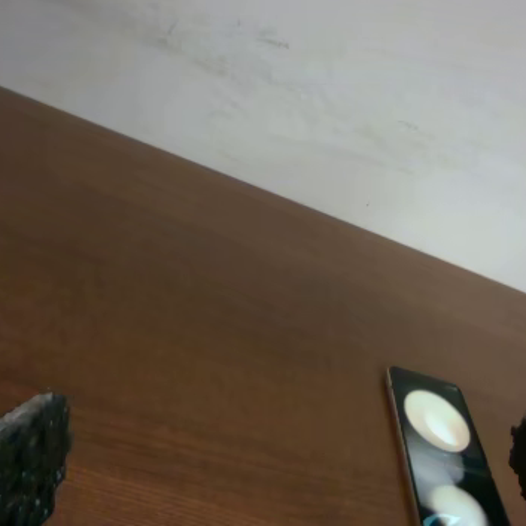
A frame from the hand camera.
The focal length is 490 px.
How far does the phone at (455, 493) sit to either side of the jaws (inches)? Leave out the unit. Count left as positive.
-4.1
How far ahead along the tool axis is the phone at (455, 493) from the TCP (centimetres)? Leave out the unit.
15.1
